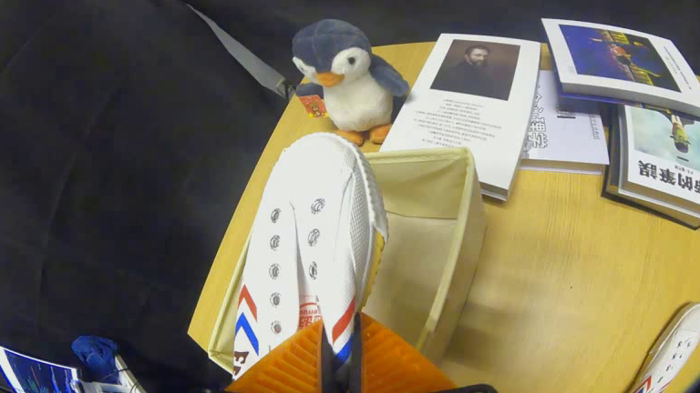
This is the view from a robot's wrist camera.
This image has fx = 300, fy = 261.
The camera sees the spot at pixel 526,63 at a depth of 0.328 m.
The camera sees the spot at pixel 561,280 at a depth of 0.268 m.
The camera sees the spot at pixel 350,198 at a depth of 0.137 m.
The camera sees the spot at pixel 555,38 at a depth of 0.281 m.
